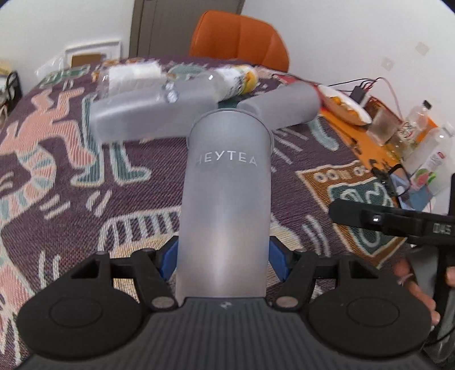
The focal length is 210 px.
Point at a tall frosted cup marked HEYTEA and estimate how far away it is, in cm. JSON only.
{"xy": [225, 220], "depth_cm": 11.2}
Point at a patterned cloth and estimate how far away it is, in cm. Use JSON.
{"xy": [74, 198], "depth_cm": 18.2}
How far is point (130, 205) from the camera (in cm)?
19.8
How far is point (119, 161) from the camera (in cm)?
22.9
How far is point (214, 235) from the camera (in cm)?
11.0
